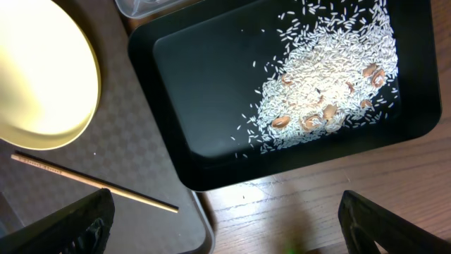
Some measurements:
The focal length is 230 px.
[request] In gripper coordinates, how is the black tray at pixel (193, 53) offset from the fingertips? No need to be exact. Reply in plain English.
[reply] Roughly 1 inch to the left, 2 inches up and 8 inches forward.
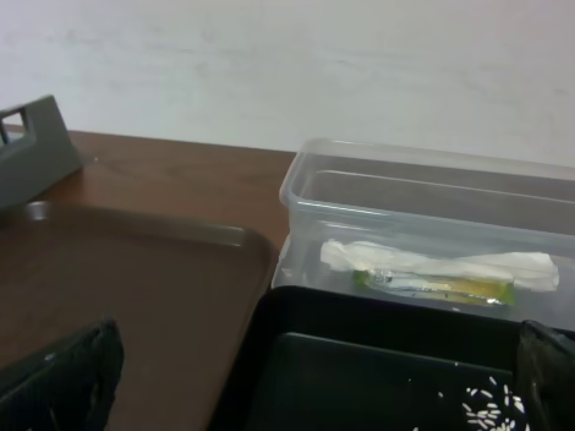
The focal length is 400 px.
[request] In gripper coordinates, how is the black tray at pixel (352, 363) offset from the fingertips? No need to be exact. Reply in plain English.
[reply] Roughly 1 inch to the right, 6 inches down and 6 inches forward.
